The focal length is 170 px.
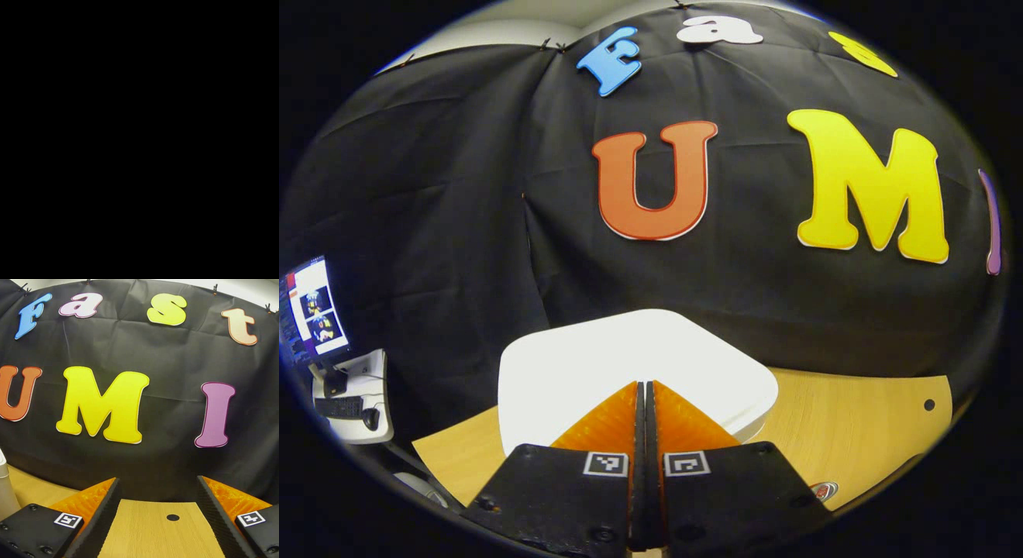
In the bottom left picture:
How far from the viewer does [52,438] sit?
2.059 feet

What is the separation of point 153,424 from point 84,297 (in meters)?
0.856

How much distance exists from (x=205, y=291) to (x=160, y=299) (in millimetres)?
335

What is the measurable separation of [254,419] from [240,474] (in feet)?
0.980

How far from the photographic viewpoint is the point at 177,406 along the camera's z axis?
60.3 centimetres

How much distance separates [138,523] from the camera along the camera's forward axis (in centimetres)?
51.9

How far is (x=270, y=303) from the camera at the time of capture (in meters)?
0.605

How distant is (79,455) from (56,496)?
0.273m

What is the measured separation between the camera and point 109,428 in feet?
2.014

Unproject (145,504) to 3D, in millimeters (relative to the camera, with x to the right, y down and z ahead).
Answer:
(14, 458, 663)

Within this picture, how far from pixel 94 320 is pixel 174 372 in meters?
0.489

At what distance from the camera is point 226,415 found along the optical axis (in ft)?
1.952

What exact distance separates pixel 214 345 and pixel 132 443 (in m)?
0.619

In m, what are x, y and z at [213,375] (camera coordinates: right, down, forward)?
(0.305, -0.205, 0.608)

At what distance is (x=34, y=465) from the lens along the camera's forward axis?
25.28 inches

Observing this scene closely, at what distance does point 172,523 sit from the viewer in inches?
20.54

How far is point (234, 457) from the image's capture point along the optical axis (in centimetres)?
60.7

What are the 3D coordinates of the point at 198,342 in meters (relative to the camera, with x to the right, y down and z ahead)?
(0.261, -0.393, 0.631)
